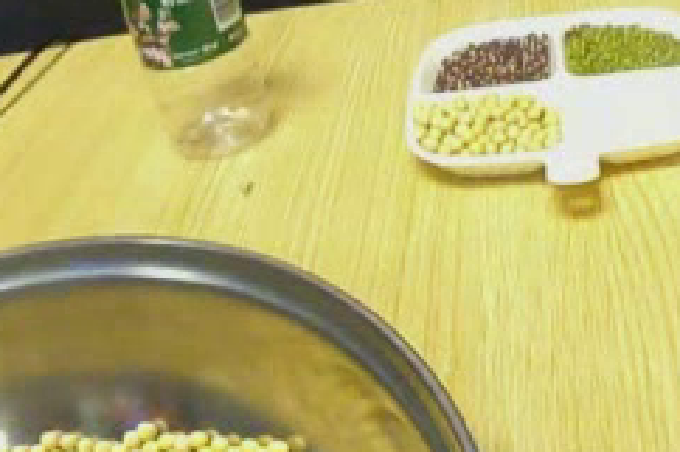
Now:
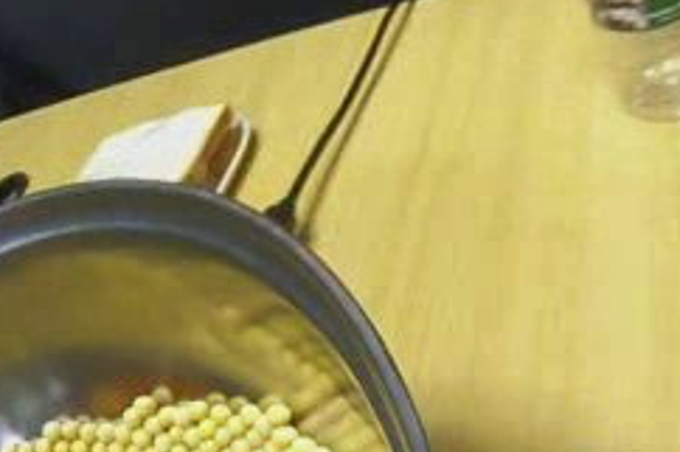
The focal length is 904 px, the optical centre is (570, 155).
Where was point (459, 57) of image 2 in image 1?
[77, 94]
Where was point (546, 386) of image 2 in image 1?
hidden
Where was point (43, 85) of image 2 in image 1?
out of view
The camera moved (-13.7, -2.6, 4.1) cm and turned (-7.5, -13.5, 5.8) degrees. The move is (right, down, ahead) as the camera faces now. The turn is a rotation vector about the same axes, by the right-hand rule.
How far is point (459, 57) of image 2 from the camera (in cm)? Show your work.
Match in image 1: (77, 94)
Lens distortion: too large to triangulate
Depth by eye ≈ 55.9 cm
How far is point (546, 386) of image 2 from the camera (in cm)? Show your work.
Match in image 1: hidden, so can't triangulate
Depth by eye ≈ 33.1 cm
